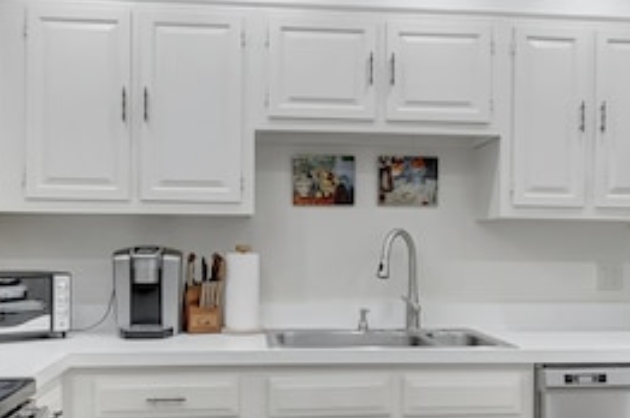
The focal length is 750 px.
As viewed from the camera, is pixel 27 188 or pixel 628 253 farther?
pixel 628 253

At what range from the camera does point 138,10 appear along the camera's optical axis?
2842mm

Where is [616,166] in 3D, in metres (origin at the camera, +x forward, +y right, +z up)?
(3.05, 1.22, 0.17)

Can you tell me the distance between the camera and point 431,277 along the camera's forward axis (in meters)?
3.23

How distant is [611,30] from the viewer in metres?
3.08

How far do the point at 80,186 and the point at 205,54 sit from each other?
68 centimetres

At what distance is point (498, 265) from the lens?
3.28 meters

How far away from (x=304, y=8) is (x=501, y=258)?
135 centimetres

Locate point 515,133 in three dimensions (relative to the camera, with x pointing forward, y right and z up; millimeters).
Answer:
(3014, 798, 298)

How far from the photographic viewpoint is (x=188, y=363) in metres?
2.45

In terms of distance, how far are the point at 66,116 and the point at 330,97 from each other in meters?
0.99

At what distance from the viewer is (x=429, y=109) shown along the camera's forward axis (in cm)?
295

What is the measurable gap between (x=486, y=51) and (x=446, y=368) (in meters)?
1.27

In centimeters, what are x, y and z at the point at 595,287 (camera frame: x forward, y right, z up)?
(332, 124, -35)

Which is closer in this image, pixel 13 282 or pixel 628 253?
pixel 13 282

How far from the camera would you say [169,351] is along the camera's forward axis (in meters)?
2.46

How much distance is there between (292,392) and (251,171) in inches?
33.7

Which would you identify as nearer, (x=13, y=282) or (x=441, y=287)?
(x=13, y=282)

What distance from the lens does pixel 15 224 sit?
9.95 ft

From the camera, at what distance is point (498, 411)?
2.57 metres

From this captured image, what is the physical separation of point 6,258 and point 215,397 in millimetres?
1149
